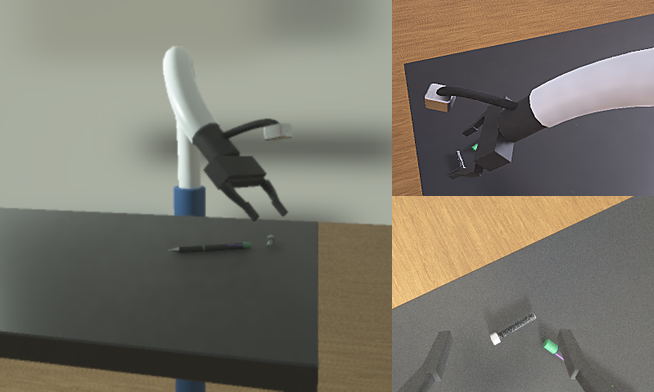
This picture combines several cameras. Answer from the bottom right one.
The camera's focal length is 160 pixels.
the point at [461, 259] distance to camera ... 107 centimeters
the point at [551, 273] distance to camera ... 20 centimeters
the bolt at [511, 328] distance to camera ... 16 centimeters
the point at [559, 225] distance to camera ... 125 centimeters
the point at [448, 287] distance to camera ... 17 centimeters
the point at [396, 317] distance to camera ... 15 centimeters
